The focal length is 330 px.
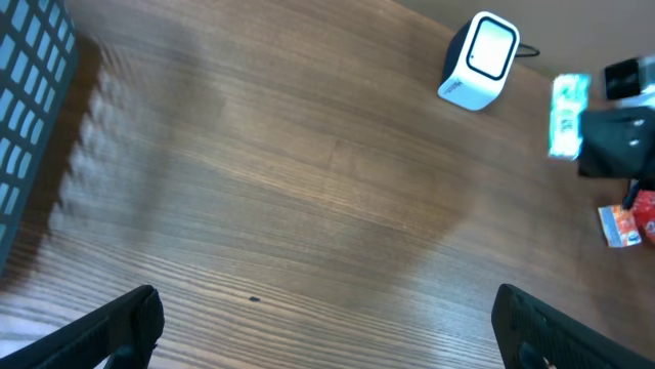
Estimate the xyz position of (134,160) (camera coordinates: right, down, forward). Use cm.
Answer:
(-23.6, -3.1, 40.2)

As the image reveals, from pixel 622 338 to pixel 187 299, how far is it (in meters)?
0.71

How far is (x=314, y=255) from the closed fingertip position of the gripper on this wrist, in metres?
0.35

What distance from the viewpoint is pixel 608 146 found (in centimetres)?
32.5

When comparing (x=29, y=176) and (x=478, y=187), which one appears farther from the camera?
(x=478, y=187)

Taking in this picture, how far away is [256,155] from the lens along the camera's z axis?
17.59 inches

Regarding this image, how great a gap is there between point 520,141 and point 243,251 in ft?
1.66

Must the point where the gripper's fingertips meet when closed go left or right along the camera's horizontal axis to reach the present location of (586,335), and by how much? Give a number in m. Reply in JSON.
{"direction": "right", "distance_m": 0.052}

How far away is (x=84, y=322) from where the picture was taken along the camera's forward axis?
71 millimetres

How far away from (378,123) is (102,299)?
0.42 metres

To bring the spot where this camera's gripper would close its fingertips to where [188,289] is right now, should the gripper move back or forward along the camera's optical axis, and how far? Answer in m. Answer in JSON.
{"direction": "forward", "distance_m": 0.296}

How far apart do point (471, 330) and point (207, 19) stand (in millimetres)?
588

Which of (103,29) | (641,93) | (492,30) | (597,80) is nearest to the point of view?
(641,93)

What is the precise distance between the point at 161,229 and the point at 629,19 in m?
0.74

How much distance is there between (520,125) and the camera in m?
0.59

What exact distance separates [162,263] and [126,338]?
34.7cm

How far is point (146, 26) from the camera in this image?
43.9 cm

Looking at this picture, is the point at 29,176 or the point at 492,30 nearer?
the point at 29,176

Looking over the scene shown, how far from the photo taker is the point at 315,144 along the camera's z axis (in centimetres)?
47.4

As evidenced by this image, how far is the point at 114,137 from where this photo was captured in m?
0.40

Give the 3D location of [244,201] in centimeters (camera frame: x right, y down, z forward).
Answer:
(-10.9, 2.0, 43.0)

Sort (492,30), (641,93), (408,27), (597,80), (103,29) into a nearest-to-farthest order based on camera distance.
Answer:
(641,93) → (103,29) → (492,30) → (408,27) → (597,80)

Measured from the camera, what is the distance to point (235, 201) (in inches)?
16.82

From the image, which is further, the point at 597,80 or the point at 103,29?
the point at 597,80

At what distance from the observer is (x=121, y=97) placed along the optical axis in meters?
0.41

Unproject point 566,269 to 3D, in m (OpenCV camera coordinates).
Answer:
(0.407, 0.142, 0.561)

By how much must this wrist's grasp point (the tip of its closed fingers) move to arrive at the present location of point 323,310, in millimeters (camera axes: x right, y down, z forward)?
(-4, 128, 337)
